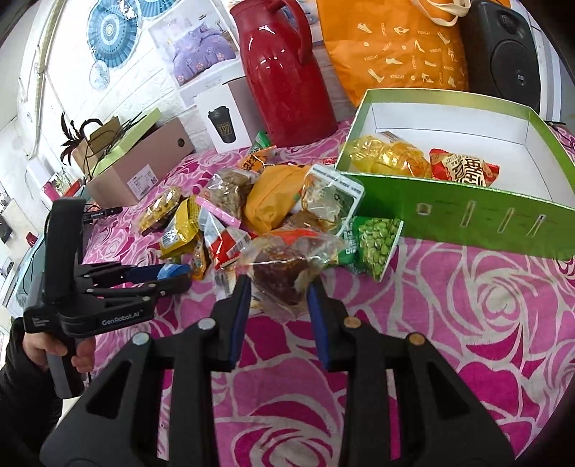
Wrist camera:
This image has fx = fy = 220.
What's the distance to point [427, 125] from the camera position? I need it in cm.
24.8 centimetres.
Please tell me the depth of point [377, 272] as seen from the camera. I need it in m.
0.139 metres.
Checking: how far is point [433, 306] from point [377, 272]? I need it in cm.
5.3 centimetres.
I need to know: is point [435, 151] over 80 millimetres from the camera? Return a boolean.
True
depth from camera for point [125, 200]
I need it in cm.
46.4 centimetres.
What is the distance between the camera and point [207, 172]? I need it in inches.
14.8 inches.
